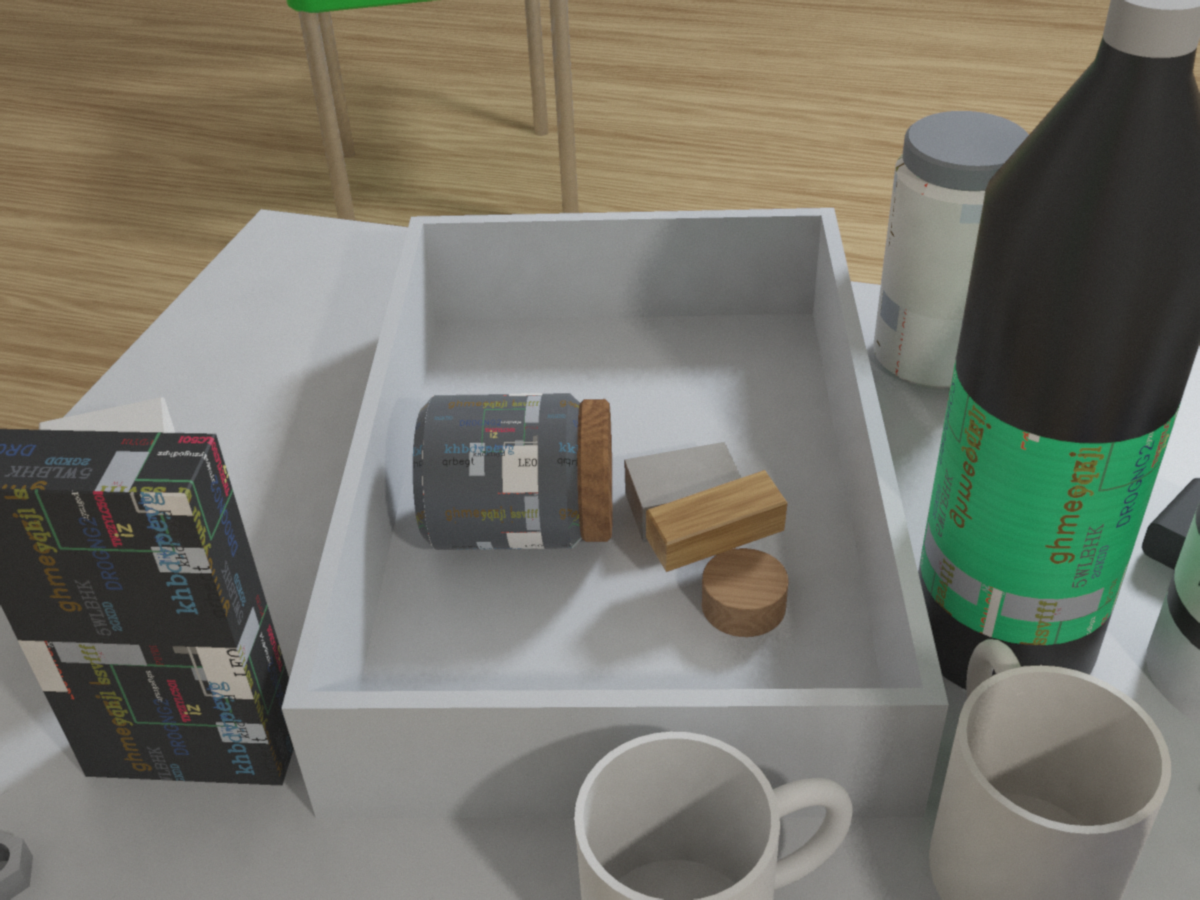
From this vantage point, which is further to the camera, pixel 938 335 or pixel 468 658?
pixel 938 335

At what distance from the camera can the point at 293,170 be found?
2.453m

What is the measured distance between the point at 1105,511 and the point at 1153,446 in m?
0.032

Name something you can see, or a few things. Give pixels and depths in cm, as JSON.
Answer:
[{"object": "cylinder", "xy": [744, 592], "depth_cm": 61.5}]

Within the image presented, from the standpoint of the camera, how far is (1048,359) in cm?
47.0

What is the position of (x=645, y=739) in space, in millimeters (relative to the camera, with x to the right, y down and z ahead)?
(17, 107, 476)

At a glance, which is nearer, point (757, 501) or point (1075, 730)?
point (1075, 730)

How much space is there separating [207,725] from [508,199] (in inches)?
74.18

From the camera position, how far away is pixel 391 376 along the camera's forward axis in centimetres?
68.7

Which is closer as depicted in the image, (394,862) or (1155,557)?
(394,862)

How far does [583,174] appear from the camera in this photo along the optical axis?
2.398m

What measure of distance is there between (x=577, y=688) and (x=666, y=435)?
0.189 metres

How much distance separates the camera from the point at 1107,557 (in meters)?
0.532

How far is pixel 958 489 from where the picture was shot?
1.766ft

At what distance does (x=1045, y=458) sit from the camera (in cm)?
49.6

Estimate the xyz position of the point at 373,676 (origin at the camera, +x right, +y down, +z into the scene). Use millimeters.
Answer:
(-108, 108, 609)

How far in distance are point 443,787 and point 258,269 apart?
18.88 inches

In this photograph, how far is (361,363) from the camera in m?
0.807
